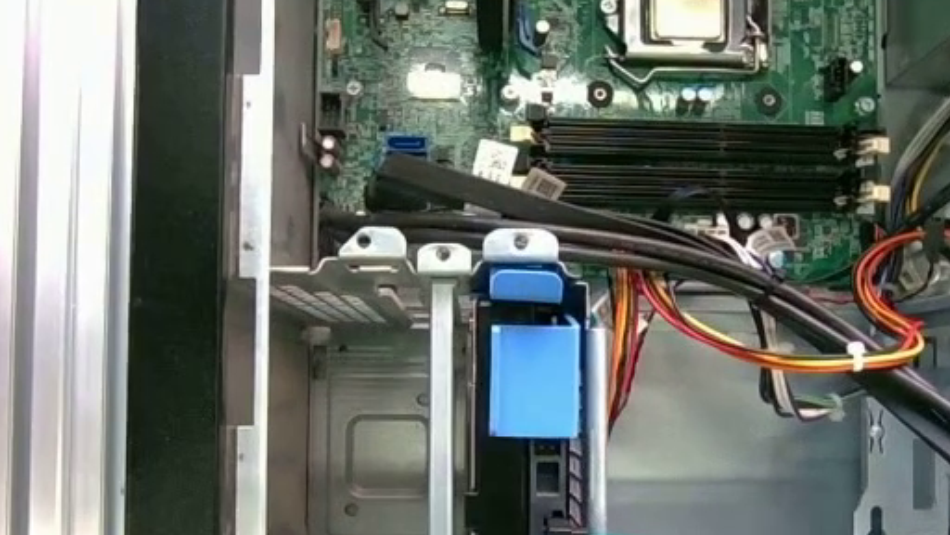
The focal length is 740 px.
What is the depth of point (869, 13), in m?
0.324
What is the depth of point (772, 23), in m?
0.320
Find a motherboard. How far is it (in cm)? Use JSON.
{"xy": [674, 69], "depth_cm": 31.4}
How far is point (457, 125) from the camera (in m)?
0.311
